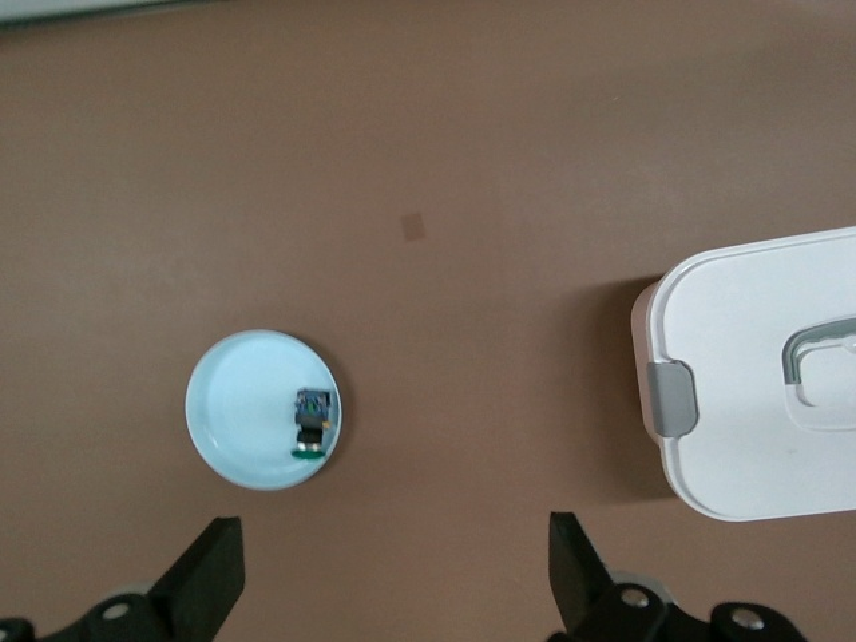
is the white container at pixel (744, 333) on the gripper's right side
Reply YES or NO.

YES

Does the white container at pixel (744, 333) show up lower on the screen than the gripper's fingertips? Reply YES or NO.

NO

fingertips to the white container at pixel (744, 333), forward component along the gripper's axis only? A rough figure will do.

Roughly 27 cm

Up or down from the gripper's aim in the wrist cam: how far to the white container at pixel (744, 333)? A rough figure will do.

Up by 3 cm

